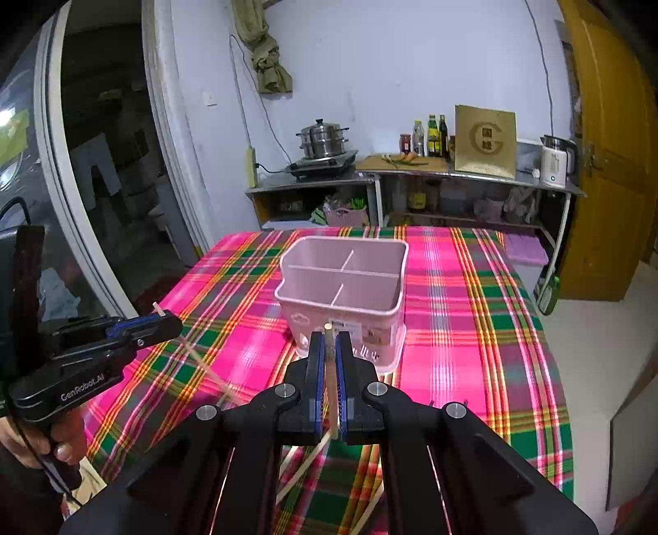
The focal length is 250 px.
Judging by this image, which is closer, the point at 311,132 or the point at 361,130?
the point at 311,132

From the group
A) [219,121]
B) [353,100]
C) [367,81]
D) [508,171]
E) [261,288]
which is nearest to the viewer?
[261,288]

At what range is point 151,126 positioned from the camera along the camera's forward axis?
6.135ft

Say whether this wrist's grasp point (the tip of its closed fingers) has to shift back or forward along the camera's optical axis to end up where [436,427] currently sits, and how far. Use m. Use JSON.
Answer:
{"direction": "back", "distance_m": 0.066}

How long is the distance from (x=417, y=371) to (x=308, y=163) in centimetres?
117.9

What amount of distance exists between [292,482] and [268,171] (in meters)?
1.604

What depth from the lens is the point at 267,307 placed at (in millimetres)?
451

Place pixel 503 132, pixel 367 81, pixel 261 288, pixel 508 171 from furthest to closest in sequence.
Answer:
pixel 367 81 → pixel 508 171 → pixel 503 132 → pixel 261 288

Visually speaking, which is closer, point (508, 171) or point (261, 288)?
point (261, 288)

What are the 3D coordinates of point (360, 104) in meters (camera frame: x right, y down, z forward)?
(0.206, -1.049, 1.278)

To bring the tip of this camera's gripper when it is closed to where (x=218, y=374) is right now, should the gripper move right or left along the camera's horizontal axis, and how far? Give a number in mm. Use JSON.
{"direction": "left", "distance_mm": 165}

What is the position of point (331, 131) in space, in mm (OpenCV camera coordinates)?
(24, -767, 1192)

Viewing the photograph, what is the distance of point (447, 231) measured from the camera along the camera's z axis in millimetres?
573

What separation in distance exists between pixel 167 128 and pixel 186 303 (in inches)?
39.34

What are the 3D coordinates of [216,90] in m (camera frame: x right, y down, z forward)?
(-0.587, -0.982, 0.973)

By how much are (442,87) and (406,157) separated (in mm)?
538

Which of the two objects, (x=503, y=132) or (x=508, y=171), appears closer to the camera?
(x=503, y=132)

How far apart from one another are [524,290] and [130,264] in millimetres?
3547

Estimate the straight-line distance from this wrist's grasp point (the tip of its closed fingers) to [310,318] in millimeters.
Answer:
163

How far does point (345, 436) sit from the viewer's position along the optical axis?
66 mm

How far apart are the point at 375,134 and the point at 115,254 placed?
10.317ft

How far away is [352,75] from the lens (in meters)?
1.176

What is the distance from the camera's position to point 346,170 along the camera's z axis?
4.121ft

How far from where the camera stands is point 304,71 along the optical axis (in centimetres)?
123.6

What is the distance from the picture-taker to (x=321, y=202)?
1.451 meters

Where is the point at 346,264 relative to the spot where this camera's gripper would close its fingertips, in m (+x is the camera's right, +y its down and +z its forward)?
(0.022, -0.051, 0.177)

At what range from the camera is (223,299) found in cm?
49.2
